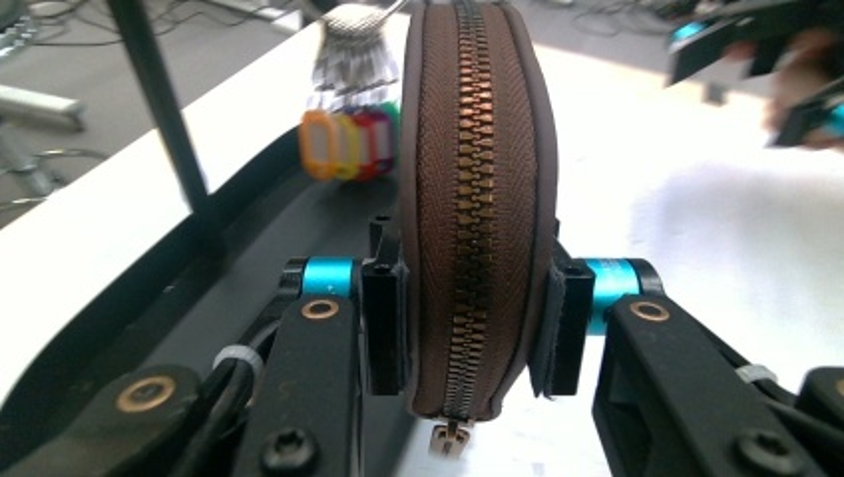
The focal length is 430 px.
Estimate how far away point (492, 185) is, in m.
0.075
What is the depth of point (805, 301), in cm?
26.0
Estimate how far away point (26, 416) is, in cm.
16.4
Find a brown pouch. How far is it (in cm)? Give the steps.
Pixel: (478, 138)
Endpoints: (403, 226), (552, 226)
Apparent size = 552 - 403 = 149 px
True size: about 2.7 cm
Distance from the camera = focal length * true size / apparent size = 430 * 2.7 / 149 = 7.8 cm
